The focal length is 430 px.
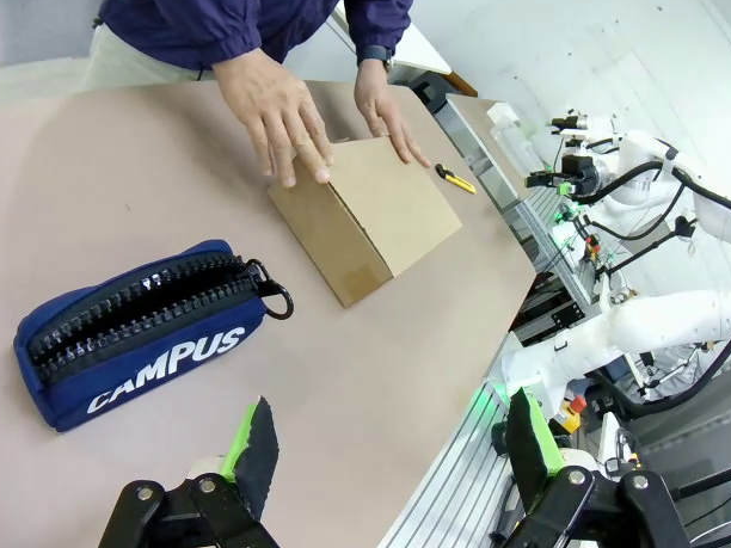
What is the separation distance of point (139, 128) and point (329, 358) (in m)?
0.35

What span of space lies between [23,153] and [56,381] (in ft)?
0.84

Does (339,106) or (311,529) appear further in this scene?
(339,106)

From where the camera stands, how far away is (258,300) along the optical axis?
33.8 cm

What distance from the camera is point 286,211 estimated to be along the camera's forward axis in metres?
0.52

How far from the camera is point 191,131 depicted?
489 mm

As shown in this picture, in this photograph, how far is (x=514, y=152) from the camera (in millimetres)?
2070

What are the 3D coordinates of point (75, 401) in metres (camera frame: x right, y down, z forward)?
(-0.188, 0.082, 0.227)

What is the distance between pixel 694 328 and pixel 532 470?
79.1cm

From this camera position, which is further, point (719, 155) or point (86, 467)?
point (719, 155)

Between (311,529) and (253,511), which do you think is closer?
(253,511)

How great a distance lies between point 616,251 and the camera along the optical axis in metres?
2.38

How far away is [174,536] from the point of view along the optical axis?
3.54 inches

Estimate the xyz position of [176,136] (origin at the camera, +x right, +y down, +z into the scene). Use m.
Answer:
(-0.227, -0.165, 0.467)

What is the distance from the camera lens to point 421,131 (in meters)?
0.95

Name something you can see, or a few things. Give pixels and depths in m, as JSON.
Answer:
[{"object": "navy pencil pouch", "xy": [142, 331], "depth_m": 0.248}]

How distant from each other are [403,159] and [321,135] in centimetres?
20.0

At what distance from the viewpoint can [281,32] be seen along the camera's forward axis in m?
0.64
